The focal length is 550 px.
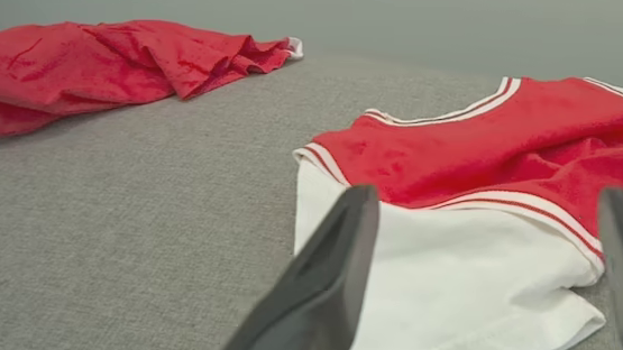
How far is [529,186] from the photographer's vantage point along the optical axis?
0.798ft

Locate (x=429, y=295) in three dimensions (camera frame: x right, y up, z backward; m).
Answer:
(0.048, -0.050, -0.224)

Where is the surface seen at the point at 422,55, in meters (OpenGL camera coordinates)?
(0.152, 0.167, -0.751)

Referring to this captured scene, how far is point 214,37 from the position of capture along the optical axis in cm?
45.5

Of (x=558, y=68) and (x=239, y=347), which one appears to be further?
(x=558, y=68)

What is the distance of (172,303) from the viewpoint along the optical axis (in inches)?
9.90

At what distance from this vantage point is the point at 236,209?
11.77 inches

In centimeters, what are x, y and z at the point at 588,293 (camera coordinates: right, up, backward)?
(12.2, -5.4, -22.4)

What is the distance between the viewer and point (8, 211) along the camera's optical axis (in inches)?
12.52

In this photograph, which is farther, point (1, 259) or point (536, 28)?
point (536, 28)

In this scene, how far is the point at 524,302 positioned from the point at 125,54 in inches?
12.83

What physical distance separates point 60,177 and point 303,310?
0.29 meters

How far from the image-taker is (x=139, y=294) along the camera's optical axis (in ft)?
0.85

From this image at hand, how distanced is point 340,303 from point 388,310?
0.15 meters

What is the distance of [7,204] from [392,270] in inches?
8.08

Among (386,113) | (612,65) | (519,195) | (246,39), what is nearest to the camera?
(519,195)

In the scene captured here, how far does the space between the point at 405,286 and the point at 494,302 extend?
0.124 ft

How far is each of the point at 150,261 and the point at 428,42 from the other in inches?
22.14

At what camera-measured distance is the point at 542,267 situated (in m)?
0.22

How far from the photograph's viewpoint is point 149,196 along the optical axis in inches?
12.40

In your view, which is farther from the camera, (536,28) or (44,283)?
(536,28)

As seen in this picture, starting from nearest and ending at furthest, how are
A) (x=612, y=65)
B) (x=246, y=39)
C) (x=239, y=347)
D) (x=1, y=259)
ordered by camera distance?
(x=239, y=347)
(x=1, y=259)
(x=246, y=39)
(x=612, y=65)

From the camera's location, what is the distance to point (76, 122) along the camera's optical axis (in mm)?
393
